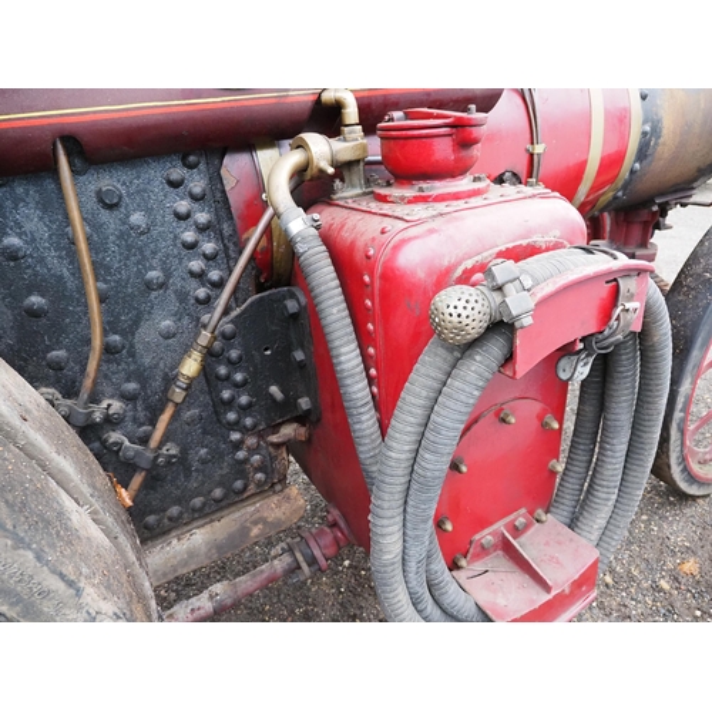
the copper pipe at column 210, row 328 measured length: 2 feet
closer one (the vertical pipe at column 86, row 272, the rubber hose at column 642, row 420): The vertical pipe
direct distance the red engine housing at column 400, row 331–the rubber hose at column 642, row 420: 2 feet
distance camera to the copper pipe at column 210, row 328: 5 feet
